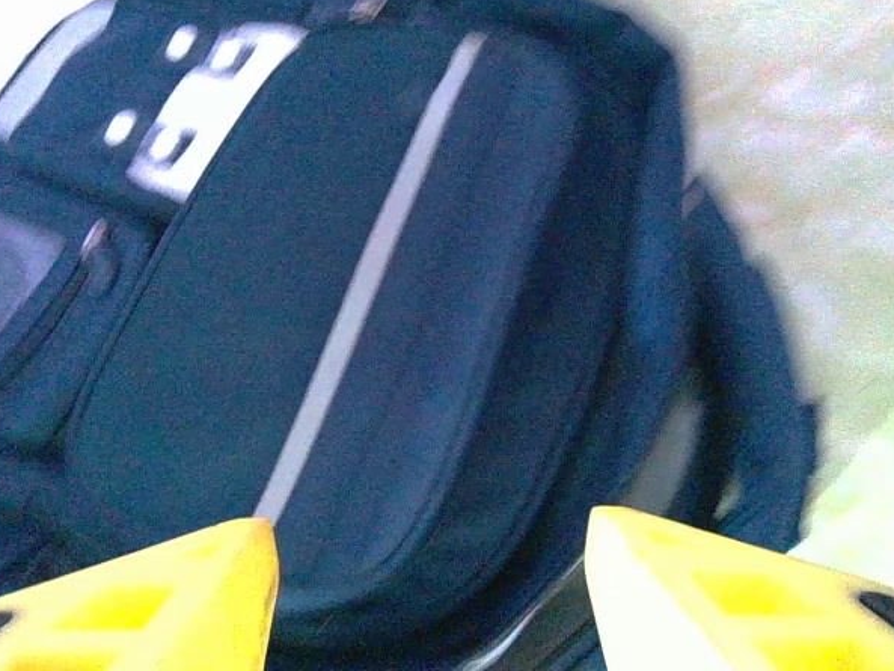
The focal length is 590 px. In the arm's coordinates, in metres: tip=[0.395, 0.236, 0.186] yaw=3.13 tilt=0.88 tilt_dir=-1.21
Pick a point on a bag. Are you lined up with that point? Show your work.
Bag: at (355, 296)
Spot straight below the gripper: (569, 535)
Error right in the image ≈ -0.068 m
Error up in the image ≈ 0.087 m
Image right, in the arm's axes = (cos(yaw), sin(yaw)) = (cos(3.13), sin(3.13)) = (-1.000, 0.012)
Image up, in the arm's axes = (-sin(yaw), cos(yaw)) = (-0.012, -1.000)
Move = error right · image right + error up · image up = -0.068 · (-1.000, 0.012) + 0.087 · (-0.012, -1.000) = (0.067, -0.088) m
New position = tip + move = (0.395, 0.236) + (0.067, -0.088) = (0.462, 0.148) m
Distance to move = √(0.067² + (-0.088)²) = 0.111 m
Lined up (within 0.02 m)? 0.111 ≥ 0.02, so no
